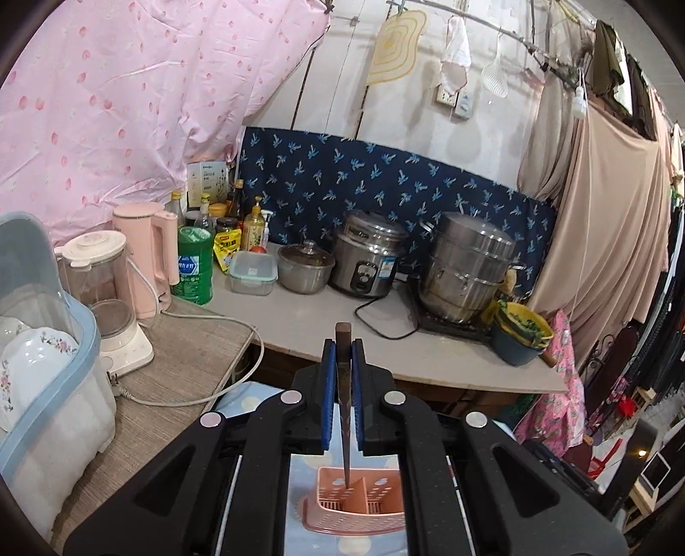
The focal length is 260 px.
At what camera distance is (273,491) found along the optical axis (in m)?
0.042

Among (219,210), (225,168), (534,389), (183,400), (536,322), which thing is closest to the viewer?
(183,400)

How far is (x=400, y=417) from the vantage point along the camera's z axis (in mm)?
71

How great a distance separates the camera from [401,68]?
26.62 inches

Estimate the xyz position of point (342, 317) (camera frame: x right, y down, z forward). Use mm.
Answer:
(-2, 119, 766)

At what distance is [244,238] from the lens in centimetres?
90.7

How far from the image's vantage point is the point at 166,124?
49.7 centimetres

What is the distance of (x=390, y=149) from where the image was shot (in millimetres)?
928

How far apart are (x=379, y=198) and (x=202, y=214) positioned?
66.6 cm

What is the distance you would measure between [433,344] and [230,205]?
0.885 metres

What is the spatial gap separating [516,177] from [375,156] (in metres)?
0.727

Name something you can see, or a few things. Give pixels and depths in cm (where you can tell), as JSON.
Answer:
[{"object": "dark chopstick", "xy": [343, 410]}, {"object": "dish bin", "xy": [51, 387]}, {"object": "pink utensil holder", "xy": [355, 504]}, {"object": "kettle", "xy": [147, 256], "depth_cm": 43.5}]

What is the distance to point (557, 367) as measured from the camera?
0.748m

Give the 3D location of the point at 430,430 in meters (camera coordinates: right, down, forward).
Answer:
(0.024, 0.043, 0.062)

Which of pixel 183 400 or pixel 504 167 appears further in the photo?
pixel 504 167

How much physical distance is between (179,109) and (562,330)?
1.647 metres

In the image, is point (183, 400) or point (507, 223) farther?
point (507, 223)

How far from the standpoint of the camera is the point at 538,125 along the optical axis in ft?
2.740
